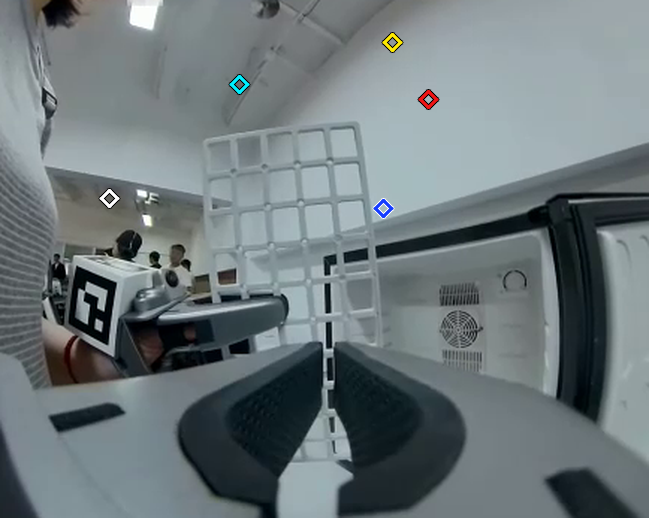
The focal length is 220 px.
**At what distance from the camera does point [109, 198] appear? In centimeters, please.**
346.7 cm

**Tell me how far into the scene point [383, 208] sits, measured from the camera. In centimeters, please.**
111.4 cm

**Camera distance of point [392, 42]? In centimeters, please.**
105.0 cm

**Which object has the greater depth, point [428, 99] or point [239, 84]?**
point [239, 84]

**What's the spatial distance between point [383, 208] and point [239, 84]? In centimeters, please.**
207.6 cm

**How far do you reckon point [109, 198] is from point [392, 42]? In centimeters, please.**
543.8 cm

